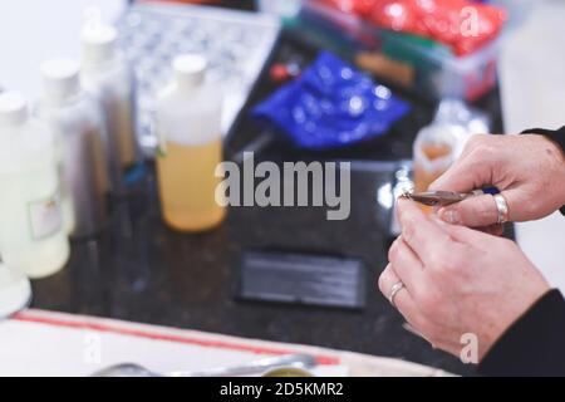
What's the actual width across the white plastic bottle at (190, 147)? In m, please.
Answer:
0.06 m.
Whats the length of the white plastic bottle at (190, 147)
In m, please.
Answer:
0.18 m.
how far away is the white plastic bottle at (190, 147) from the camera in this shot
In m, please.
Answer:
1.31 m.
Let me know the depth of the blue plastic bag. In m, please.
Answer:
1.49 m.
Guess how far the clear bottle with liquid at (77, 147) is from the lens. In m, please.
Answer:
1.28 m.
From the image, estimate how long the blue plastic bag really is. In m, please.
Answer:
0.18 m.
